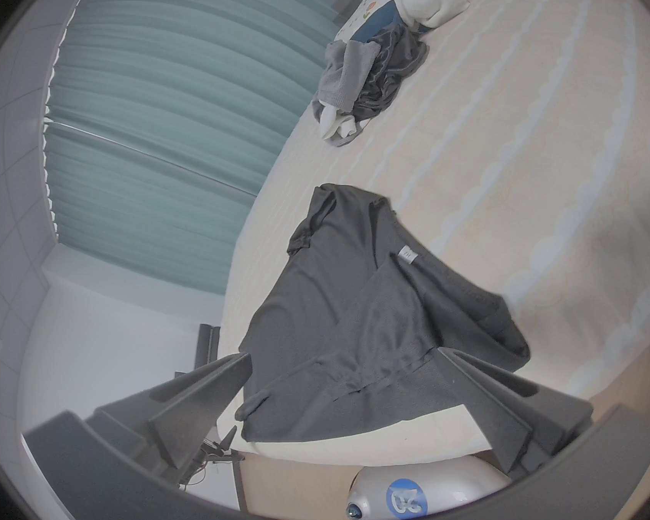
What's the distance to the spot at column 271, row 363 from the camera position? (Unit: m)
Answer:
0.373
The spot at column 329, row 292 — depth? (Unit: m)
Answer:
0.280
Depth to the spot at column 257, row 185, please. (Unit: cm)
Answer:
165.9
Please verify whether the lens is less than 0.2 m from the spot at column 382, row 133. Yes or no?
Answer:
no
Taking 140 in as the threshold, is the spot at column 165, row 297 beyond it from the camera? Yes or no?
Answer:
no
